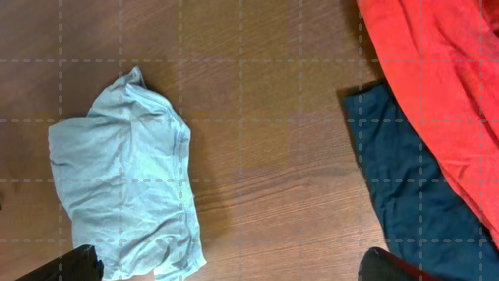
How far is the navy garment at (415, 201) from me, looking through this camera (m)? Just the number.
0.302
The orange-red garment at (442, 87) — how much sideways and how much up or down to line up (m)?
0.202 to the right; 0.020 up
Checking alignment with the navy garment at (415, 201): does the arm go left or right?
right
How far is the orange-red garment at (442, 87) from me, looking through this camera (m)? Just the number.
0.268
